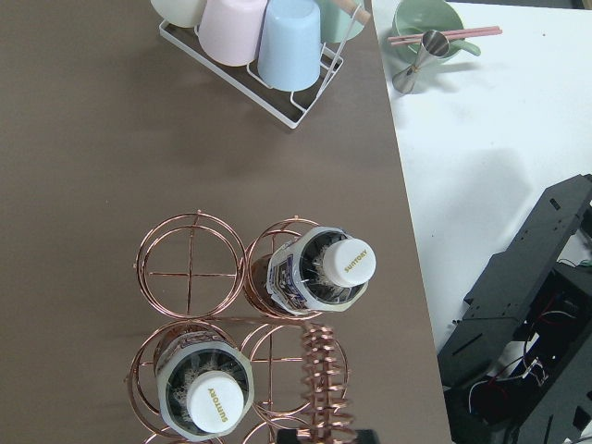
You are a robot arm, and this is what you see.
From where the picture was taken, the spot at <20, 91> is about 535 millimeters away.
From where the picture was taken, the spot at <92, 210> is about 519 millimeters away.
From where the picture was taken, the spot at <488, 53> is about 842 millimeters away.
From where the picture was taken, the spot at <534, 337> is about 650 millimeters away.
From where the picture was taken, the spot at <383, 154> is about 619 millimeters away.
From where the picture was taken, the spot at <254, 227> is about 556 millimeters away.
